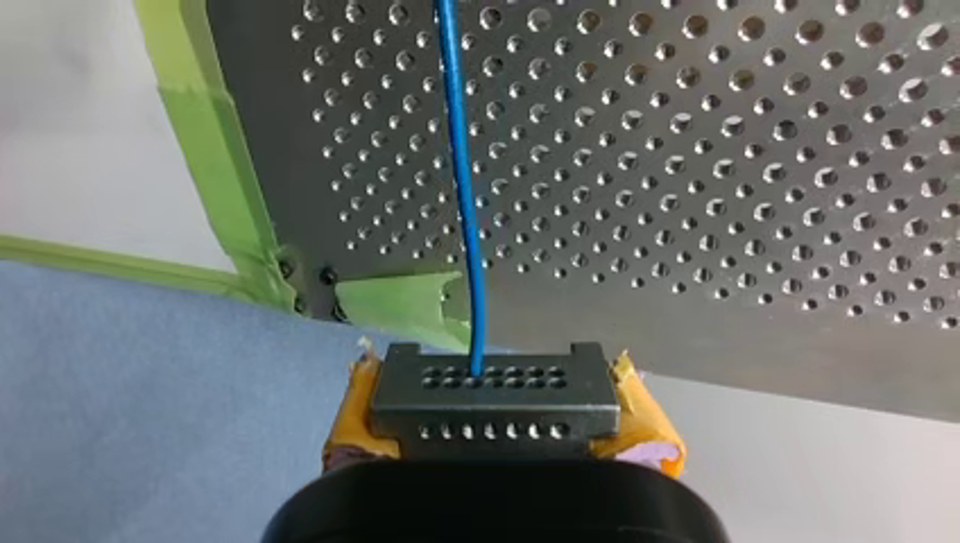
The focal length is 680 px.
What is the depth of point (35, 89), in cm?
38.4
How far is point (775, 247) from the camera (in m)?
0.313
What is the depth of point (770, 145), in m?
0.282
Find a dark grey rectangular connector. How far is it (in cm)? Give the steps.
Position in the image: (528, 412)
Endpoints: (372, 401), (616, 401)
Apparent size = 616 - 372 = 244 px
Real size: about 4.1 cm
Distance from the camera = focal length * real size / apparent size = 680 * 4.1 / 244 = 11.4 cm
